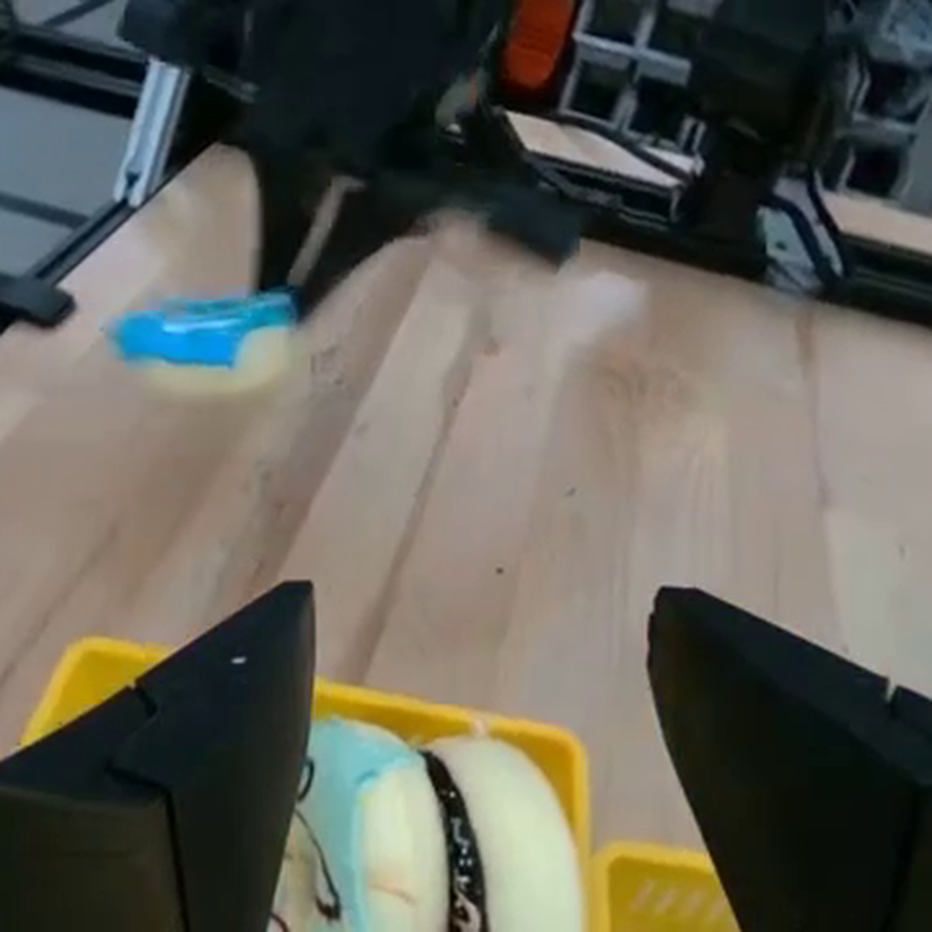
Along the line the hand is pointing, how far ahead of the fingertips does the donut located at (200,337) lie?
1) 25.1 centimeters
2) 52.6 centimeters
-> 1)
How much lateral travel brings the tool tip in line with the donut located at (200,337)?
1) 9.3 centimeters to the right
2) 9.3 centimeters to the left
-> 2)
